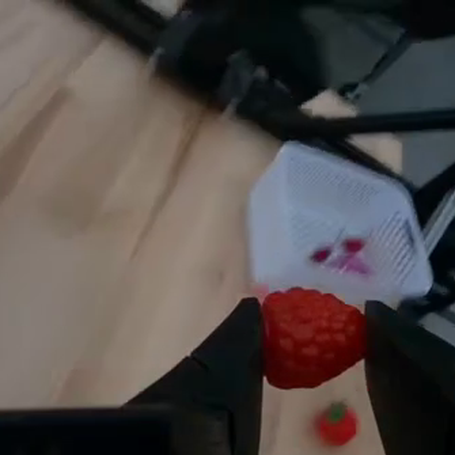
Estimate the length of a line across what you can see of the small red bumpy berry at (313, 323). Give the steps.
Physical size ~ 2.2 cm
Edges: (312, 290), (316, 386)
Apparent size = sqrt((316 - 312)**2 + (386 - 290)**2) = 96 px
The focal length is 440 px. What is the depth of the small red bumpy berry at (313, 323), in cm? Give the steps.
Depth = focal length * physical size / apparent size = 440 * 2.2 / 96 = 10.1 cm
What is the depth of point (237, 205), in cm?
51.0
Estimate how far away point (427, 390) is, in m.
0.07
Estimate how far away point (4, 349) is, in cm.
32.0
